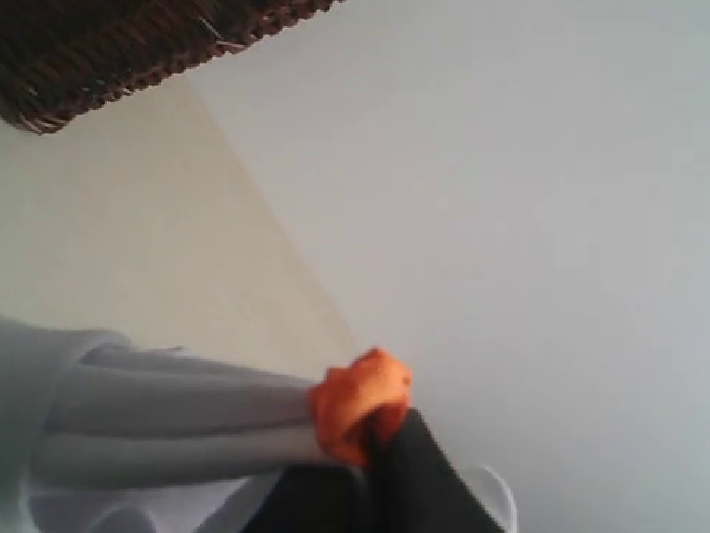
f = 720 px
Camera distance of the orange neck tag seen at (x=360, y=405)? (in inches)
4.0
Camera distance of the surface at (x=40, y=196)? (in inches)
22.6
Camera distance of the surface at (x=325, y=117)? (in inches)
30.1
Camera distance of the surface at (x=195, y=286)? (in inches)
27.7
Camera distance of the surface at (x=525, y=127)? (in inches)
27.7
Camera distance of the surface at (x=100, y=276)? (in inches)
23.8
